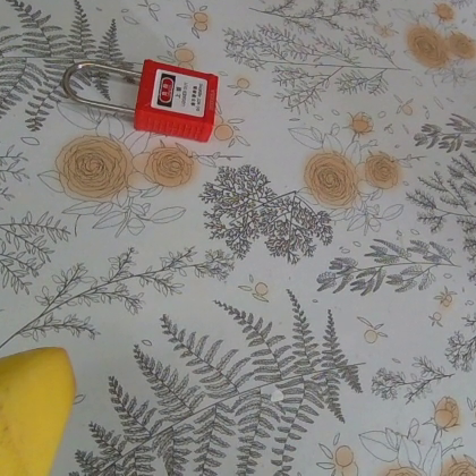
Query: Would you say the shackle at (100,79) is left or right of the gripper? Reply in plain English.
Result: Relative to my fingers, the shackle at (100,79) is on my left.
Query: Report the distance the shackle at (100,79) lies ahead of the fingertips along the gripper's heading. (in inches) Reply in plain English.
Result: The forward distance from the fingertips along the gripper's axis to the shackle at (100,79) is 8.0 inches.
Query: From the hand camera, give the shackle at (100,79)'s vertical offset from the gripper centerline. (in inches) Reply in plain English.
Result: The up/down offset of the shackle at (100,79) from the tool axis, in the gripper's own frame, is 0.9 inches up.
